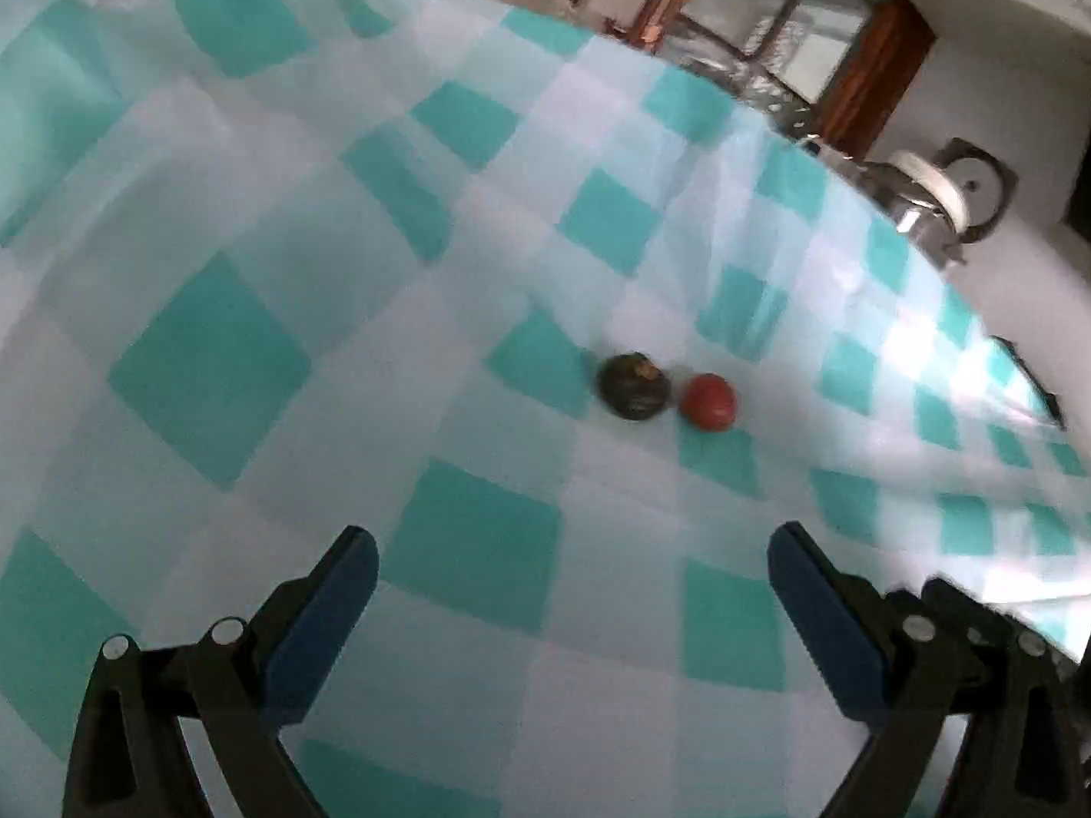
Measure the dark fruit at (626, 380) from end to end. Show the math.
True size ≈ 3.7 cm
Endpoints: (606, 361), (659, 412)
Size in pixels = sqrt((659 - 606)^2 + (412 - 361)^2) = 74 px
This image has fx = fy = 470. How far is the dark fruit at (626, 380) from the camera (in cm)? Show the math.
Distance from the camera = focal length * true size / size in pixels = 470 * 3.7 / 74 = 23.5 cm
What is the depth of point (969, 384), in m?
0.341
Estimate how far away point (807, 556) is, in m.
0.085
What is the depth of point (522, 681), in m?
0.122
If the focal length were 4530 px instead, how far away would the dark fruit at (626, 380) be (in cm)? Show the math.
Distance from the camera = focal length * true size / size in pixels = 4530 * 3.7 / 74 = 226.5 cm
